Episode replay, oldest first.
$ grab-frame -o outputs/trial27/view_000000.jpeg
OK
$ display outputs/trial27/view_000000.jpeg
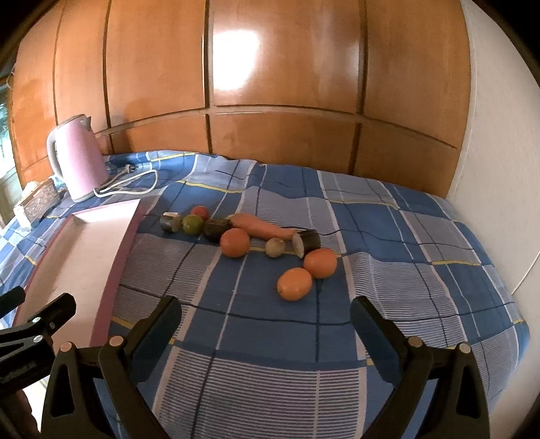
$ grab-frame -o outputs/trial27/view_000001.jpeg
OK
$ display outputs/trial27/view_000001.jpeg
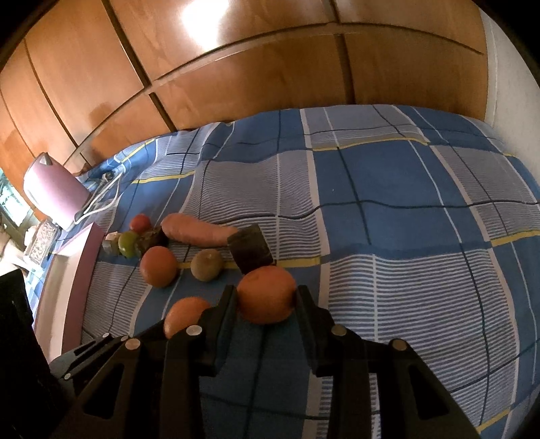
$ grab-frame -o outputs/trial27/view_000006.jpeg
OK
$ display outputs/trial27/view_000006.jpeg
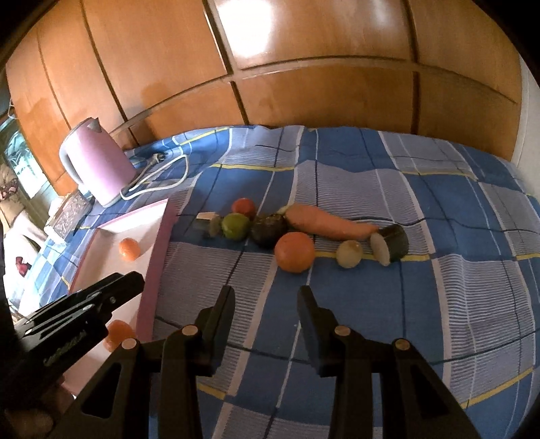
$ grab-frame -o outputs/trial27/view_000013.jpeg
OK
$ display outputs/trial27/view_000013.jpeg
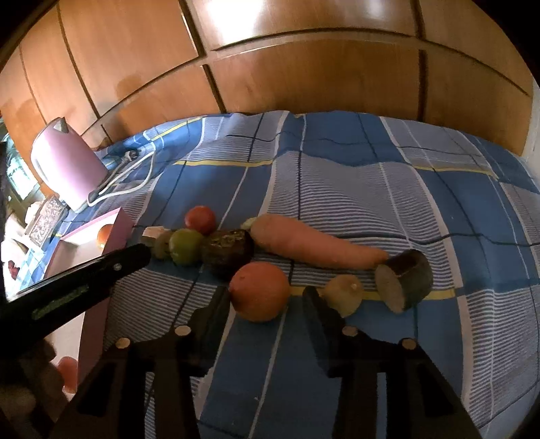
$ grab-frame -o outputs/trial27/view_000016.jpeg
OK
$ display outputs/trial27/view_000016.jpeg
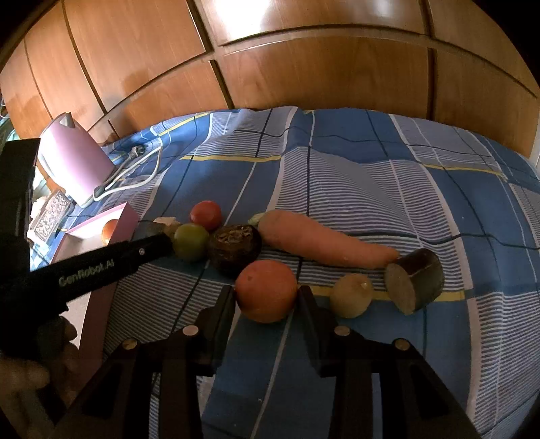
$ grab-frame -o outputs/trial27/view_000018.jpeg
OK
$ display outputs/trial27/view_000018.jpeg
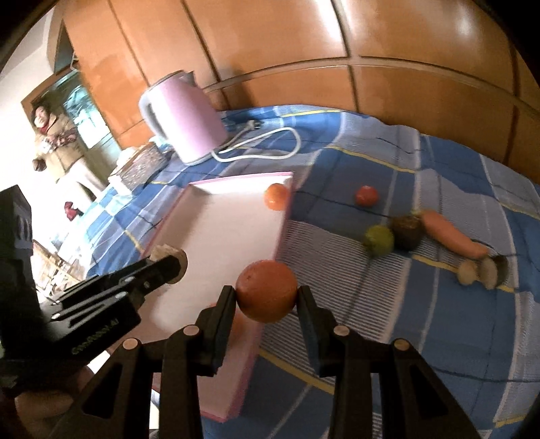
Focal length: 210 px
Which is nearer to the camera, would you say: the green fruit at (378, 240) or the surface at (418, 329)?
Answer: The surface at (418, 329).
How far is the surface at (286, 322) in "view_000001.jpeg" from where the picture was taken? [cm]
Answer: 12.9 cm.
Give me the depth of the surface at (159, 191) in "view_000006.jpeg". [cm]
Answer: 37.8 cm.
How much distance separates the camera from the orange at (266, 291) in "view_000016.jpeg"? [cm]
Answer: 10.8 cm.
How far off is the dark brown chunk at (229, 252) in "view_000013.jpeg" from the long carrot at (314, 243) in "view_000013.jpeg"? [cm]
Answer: 6.1 cm.
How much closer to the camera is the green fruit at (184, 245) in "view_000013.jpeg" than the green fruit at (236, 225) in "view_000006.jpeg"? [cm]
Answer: 7.0 cm.
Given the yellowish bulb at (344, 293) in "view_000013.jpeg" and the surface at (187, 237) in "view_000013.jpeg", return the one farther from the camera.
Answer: The surface at (187, 237) in "view_000013.jpeg".
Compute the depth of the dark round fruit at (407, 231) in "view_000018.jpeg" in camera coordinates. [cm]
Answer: 18.2 cm.
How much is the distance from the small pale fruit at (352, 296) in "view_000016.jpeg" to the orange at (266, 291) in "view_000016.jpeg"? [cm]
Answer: 4.9 cm.
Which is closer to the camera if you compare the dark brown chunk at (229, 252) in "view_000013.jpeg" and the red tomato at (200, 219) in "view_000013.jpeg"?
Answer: The dark brown chunk.
